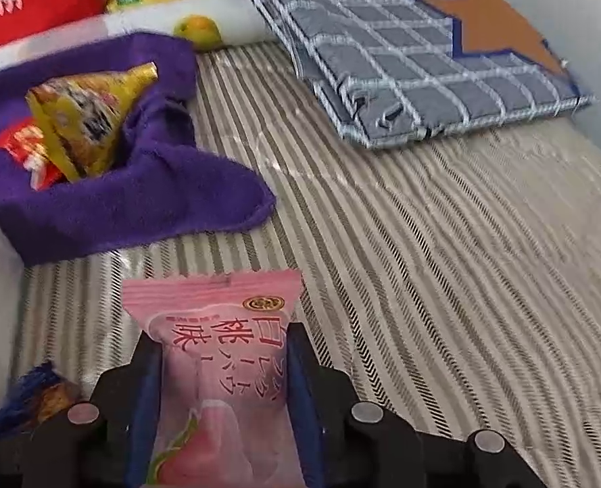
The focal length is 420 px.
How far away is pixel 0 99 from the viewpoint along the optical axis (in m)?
0.27

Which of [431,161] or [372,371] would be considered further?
[431,161]

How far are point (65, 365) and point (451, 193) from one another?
0.685 feet

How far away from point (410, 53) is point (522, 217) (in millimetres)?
146

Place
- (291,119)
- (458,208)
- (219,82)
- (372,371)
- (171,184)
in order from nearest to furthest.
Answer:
(372,371) → (171,184) → (458,208) → (291,119) → (219,82)

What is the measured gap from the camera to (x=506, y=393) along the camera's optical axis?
5.71 inches

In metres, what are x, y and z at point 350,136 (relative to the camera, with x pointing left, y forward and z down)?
(-0.032, 0.252, -0.066)

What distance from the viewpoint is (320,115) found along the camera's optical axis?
0.891 ft

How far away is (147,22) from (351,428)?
0.35 metres

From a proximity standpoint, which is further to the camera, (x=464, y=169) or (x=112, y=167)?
(x=464, y=169)

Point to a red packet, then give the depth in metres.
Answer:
(24, 145), 0.204 metres

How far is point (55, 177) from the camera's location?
19.7 cm

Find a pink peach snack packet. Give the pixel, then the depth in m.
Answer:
(224, 382), 0.112 m

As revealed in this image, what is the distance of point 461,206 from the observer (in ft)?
0.70

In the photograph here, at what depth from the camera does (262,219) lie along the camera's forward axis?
0.20 metres

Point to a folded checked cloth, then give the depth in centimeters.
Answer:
(406, 30), 30.3 centimeters

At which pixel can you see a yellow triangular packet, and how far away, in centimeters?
(85, 118), 17.1 centimeters

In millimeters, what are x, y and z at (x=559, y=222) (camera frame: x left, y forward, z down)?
(-154, 210, -11)

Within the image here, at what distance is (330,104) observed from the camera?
259 millimetres

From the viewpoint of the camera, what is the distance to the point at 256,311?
12.6 centimetres

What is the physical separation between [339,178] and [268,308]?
118mm
